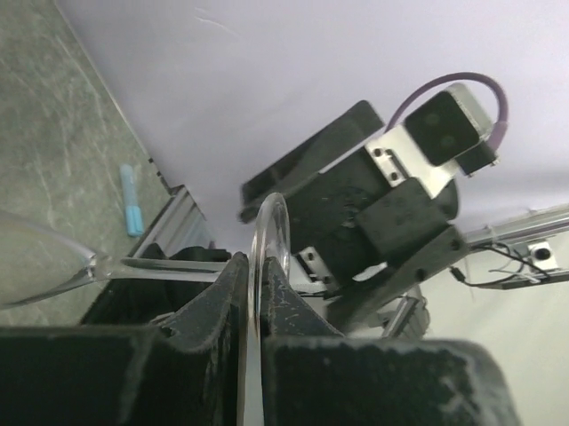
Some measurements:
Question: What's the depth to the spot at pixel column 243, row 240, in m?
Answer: About 0.827 m

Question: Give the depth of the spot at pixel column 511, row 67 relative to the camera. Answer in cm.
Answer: About 60.9 cm

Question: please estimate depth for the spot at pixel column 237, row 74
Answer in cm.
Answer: About 65.1 cm

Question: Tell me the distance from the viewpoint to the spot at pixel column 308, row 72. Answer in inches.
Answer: About 25.1 in

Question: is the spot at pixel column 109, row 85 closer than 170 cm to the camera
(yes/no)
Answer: Yes

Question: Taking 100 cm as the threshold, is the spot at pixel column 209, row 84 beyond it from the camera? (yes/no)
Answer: No

